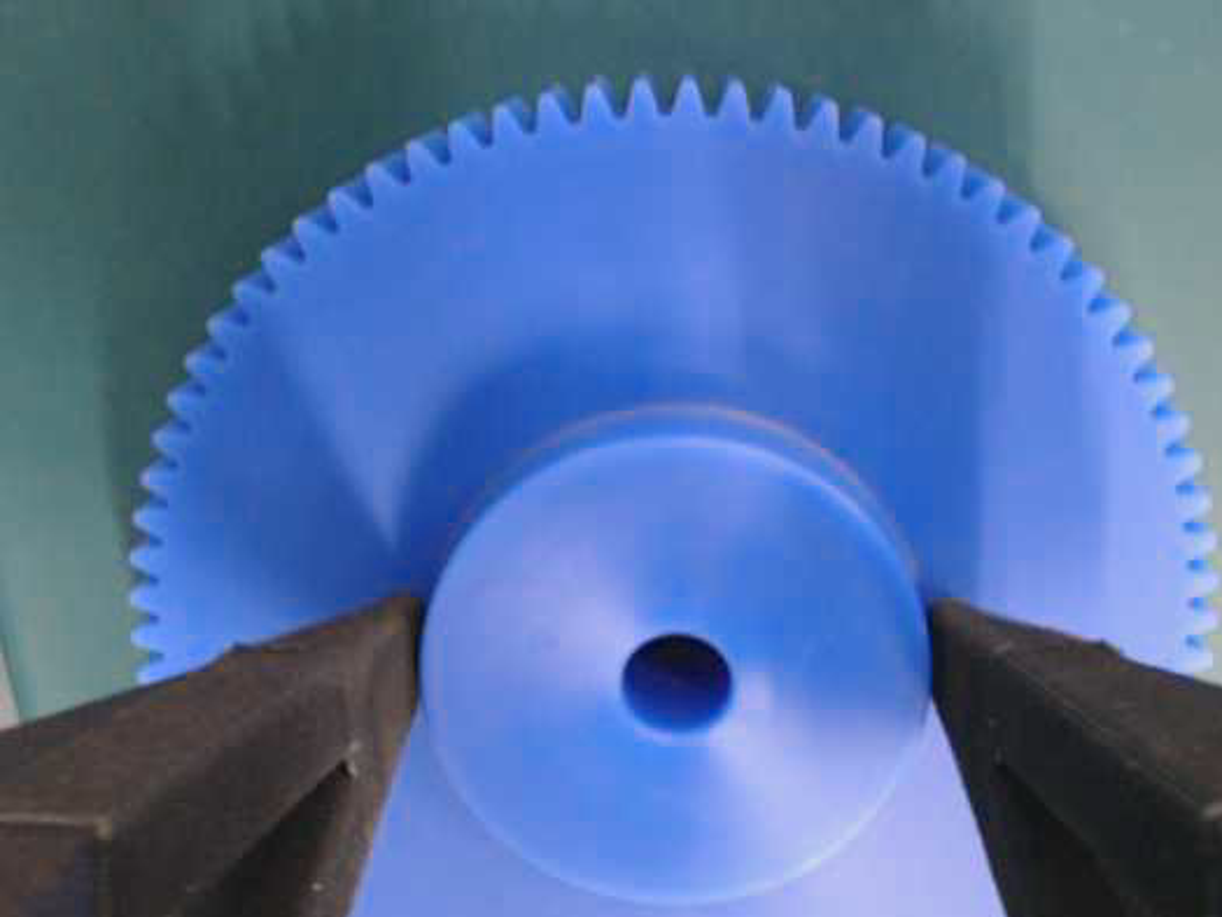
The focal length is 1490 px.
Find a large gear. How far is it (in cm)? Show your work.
Pixel: (686, 386)
Edge pixels: (406, 759), (1103, 290)
Span in the image = √((1103 − 406)² + (759 − 290)²) = 840 px
Physical span ≈ 9.9 cm
Depth = focal length × physical span / span in the image = 1490 × 9.9 / 840 = 17.6 cm
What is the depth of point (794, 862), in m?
0.177
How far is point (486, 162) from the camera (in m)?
0.160
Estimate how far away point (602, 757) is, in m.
0.172
